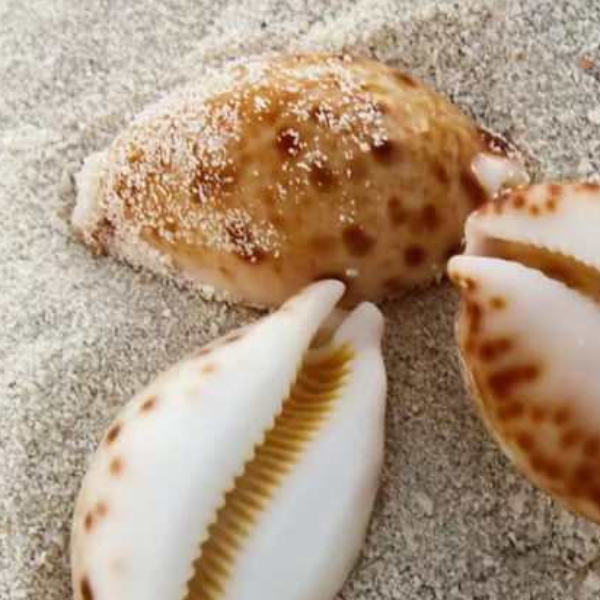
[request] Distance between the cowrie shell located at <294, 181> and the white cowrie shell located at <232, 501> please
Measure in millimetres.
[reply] My estimate is 23 millimetres.
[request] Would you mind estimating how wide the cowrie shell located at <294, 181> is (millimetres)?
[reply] Best guess: 17 millimetres.
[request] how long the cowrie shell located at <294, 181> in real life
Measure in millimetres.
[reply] Somewhere around 32 millimetres.
